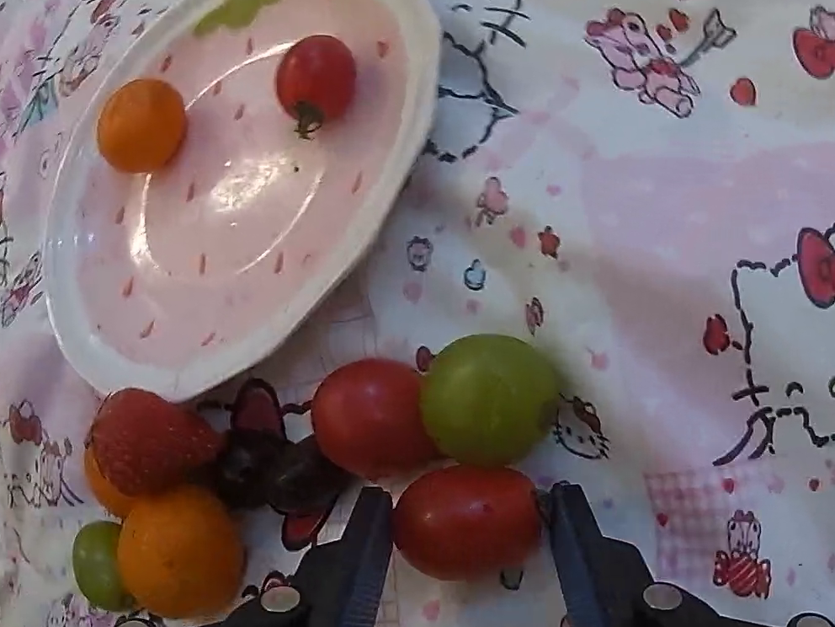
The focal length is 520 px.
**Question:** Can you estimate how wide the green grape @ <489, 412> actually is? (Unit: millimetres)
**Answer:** about 32 mm

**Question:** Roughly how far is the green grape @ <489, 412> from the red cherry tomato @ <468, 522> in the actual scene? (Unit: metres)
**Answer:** about 0.025 m

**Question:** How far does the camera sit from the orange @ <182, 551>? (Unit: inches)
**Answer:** about 4.8 in

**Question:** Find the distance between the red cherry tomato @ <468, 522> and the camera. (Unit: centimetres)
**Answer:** about 11.5 cm

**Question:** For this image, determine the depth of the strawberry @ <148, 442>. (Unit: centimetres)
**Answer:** about 12.5 cm

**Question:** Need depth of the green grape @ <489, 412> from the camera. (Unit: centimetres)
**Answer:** about 11.7 cm

